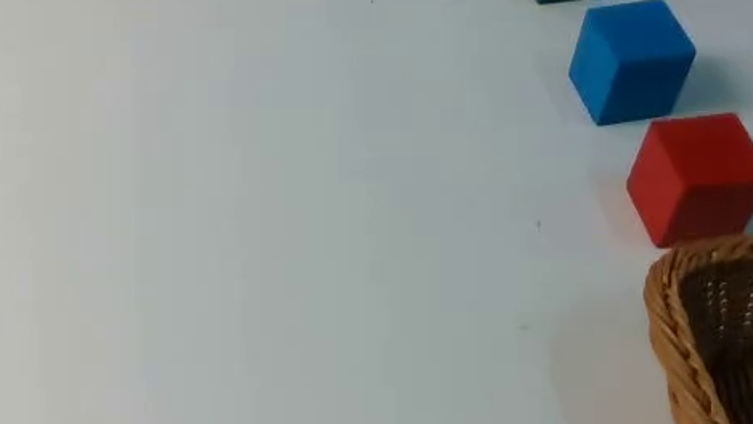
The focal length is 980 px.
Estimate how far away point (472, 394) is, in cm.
48.8
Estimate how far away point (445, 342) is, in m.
0.506
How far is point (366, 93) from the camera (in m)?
0.616
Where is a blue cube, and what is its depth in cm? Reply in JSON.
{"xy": [633, 60], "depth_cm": 56.4}
